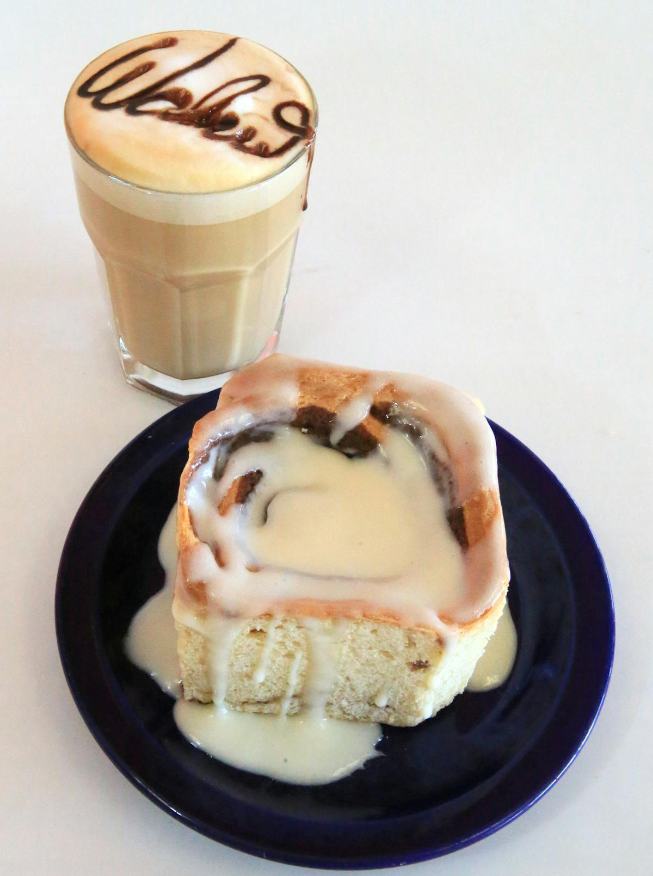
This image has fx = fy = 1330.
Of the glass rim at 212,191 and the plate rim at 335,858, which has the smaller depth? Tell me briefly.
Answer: Should be the plate rim.
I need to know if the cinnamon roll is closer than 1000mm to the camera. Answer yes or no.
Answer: Yes.
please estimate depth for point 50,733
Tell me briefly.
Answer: Somewhere near 450mm.
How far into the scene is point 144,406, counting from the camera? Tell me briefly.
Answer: Depth: 557mm.
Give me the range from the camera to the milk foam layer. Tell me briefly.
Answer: That's 477mm.
